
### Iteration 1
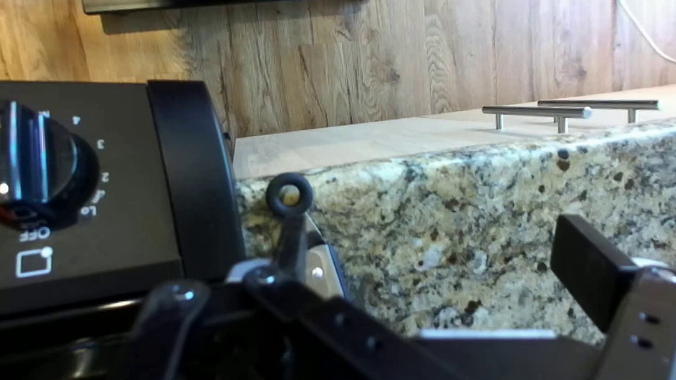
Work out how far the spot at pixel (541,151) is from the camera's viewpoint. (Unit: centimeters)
27.1 centimeters
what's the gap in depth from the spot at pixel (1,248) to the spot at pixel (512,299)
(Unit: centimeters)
8.1 centimeters
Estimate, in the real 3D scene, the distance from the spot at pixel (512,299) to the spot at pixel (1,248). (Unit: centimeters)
27.1 centimeters

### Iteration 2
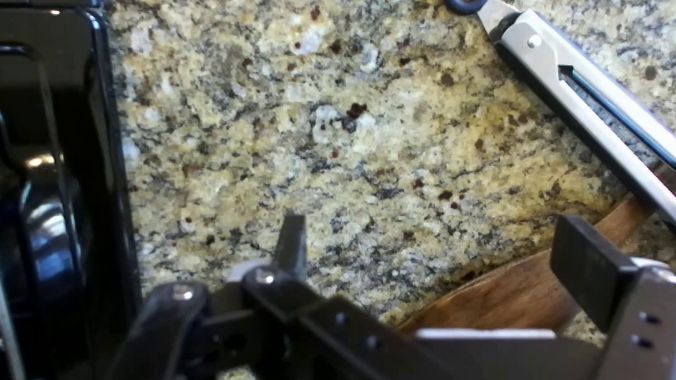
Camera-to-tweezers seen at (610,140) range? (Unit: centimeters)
23.0 centimeters
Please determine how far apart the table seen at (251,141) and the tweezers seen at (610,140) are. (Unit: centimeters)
18.7 centimeters
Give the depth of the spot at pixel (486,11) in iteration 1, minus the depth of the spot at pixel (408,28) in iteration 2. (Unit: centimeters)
93.5 centimeters
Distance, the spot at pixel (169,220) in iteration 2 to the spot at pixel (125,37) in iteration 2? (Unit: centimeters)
10.3 centimeters
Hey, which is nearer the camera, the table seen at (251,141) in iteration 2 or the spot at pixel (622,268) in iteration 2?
The spot at pixel (622,268) in iteration 2
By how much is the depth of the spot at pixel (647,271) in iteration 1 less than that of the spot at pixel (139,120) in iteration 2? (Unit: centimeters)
13.2 centimeters
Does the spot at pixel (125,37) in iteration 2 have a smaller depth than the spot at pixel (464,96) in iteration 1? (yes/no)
Yes
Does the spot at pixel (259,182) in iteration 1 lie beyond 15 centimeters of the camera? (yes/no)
Yes
